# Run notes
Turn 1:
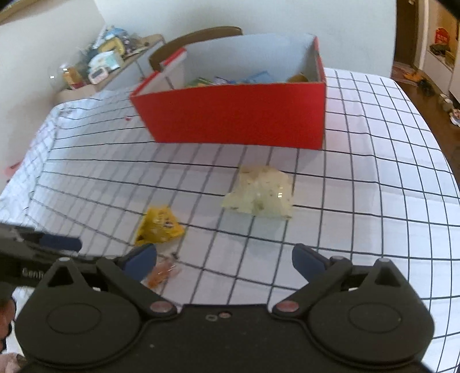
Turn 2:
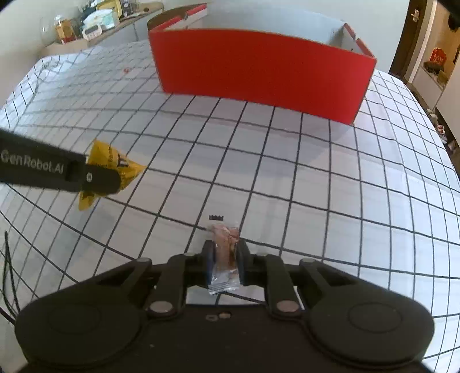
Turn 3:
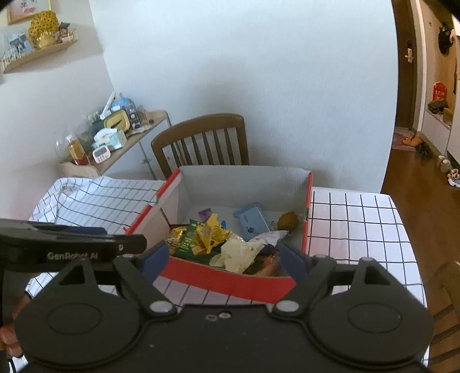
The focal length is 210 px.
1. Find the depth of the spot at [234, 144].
About 41.3 inches
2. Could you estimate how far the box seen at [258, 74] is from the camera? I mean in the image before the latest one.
About 8.8 inches
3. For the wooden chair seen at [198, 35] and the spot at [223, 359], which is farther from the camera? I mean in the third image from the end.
The wooden chair seen at [198, 35]
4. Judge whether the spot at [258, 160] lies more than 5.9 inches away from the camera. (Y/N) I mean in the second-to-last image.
Y
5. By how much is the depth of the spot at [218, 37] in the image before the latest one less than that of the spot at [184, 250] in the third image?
5.3 inches
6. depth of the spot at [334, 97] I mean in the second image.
About 8.5 inches
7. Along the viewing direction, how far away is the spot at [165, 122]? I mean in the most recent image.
About 45.5 inches
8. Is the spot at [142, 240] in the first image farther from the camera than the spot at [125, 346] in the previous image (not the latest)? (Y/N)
Y
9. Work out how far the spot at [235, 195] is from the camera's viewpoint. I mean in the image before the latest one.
About 7.8 inches
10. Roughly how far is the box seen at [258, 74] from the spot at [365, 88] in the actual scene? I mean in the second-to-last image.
About 5.1 inches
